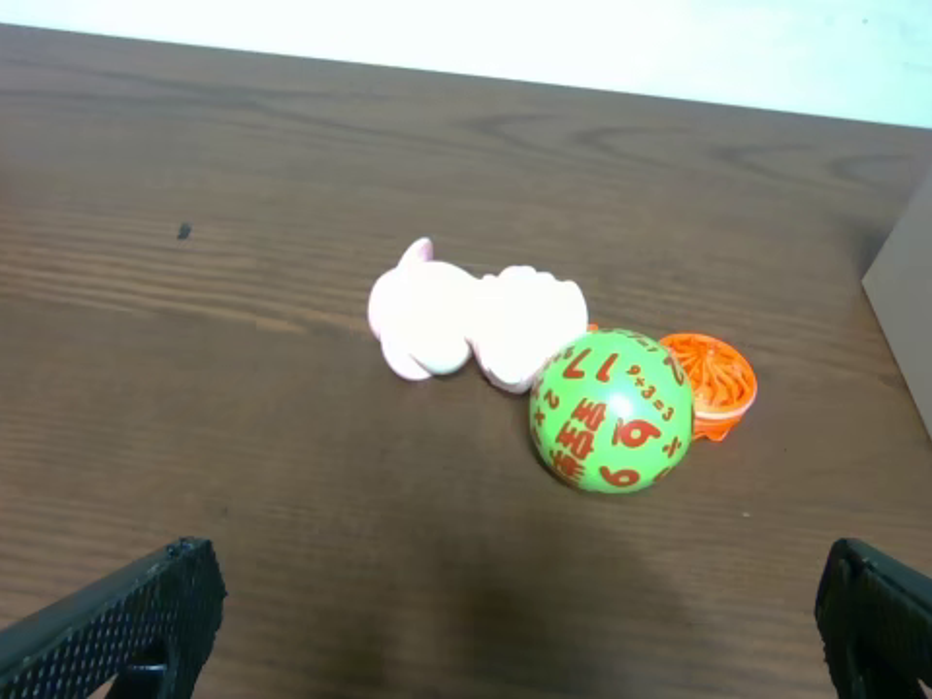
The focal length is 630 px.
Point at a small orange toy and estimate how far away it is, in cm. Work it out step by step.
Position in the image: (715, 379)
Opposite edges: (698, 334), (732, 427)
Apparent size = √((732 - 698)² + (427 - 334)²) = 99 px
Physical size ≈ 4.8 cm
Depth = focal length × physical size / apparent size = 630 × 4.8 / 99 = 30.5 cm
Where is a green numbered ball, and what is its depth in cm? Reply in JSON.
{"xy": [608, 412], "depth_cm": 22.7}
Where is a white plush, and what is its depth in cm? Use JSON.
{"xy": [465, 319], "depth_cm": 28.4}
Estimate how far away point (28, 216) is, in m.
0.367
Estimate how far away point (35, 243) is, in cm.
35.0
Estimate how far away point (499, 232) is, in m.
0.400
